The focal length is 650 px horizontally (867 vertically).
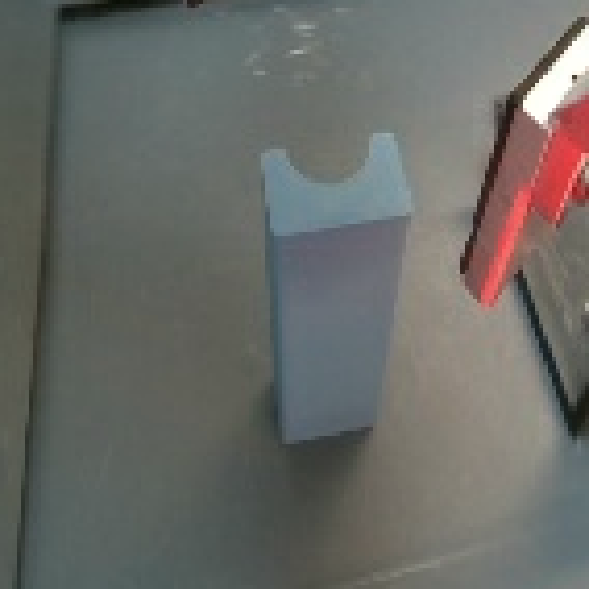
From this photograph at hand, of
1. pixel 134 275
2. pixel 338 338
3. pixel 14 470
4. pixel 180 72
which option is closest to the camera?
pixel 338 338

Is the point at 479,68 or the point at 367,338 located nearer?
the point at 367,338

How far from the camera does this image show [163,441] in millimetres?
254

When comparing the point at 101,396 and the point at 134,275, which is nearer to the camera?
the point at 101,396

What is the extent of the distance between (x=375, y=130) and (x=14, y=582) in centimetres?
21.4

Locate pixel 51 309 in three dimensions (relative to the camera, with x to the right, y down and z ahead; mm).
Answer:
(-104, 4, 279)

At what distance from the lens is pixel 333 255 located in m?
0.18

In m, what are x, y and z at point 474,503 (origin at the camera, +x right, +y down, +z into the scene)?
(0.067, 0.058, 0.244)

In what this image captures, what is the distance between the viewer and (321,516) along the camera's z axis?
243mm

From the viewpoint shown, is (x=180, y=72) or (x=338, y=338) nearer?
(x=338, y=338)

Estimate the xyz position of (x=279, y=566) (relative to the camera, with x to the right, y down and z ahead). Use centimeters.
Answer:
(-0.5, 7.2, 23.5)

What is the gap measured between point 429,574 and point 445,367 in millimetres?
63

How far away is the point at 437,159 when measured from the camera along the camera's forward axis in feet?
1.03

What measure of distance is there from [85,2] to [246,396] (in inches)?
7.85

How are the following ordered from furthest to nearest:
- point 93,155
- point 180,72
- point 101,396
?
1. point 180,72
2. point 93,155
3. point 101,396

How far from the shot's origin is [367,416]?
0.824 feet

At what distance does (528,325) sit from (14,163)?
230 mm

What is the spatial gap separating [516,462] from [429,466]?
3.3 centimetres

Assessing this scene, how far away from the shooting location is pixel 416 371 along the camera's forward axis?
26.7cm

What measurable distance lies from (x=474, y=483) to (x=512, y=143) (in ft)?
0.53

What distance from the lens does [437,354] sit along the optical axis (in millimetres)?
269

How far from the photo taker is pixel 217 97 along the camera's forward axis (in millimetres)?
331

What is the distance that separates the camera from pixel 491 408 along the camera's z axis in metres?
0.26
